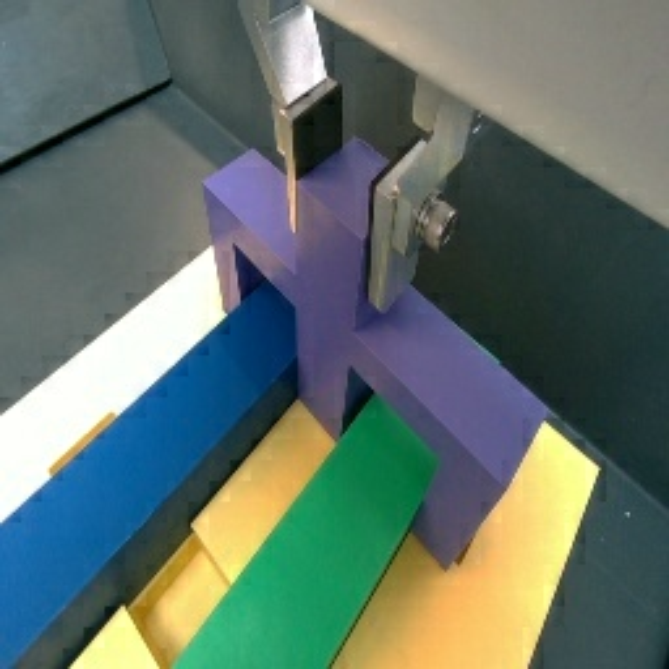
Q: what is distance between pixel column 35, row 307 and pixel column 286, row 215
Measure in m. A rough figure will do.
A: 0.23 m
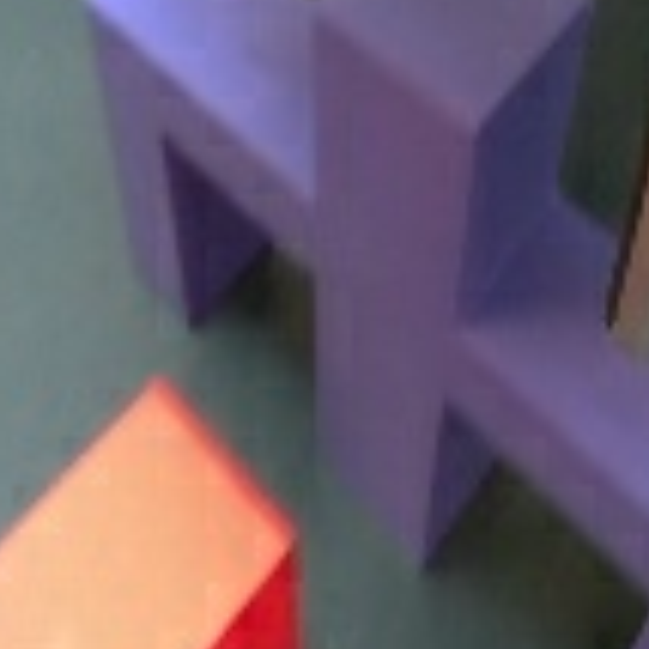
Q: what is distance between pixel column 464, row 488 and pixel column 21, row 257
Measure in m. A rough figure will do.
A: 0.12 m
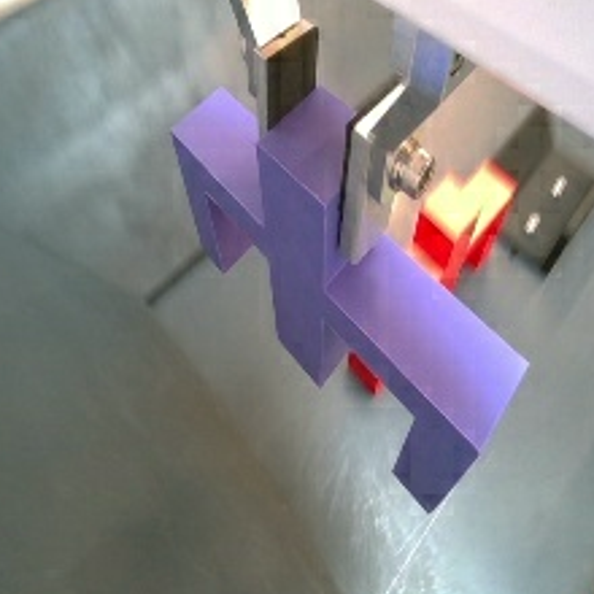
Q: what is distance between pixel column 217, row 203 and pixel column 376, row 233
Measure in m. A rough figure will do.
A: 0.09 m
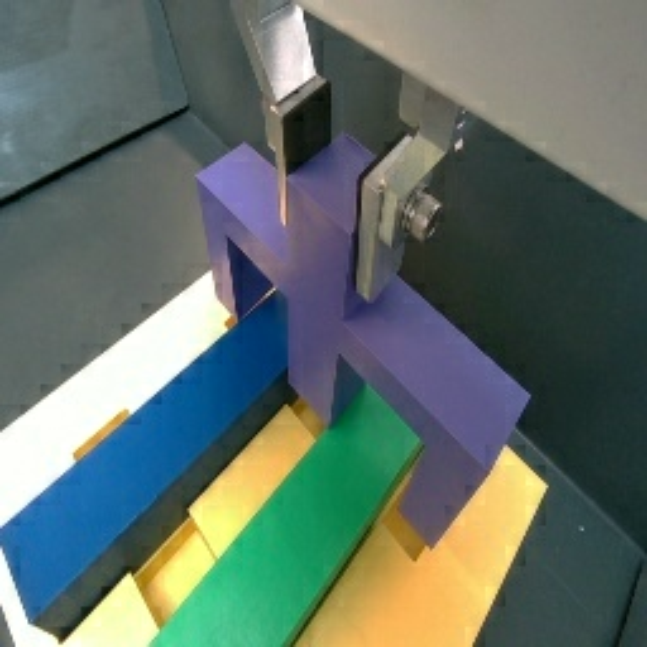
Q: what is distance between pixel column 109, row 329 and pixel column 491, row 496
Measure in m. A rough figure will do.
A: 0.29 m
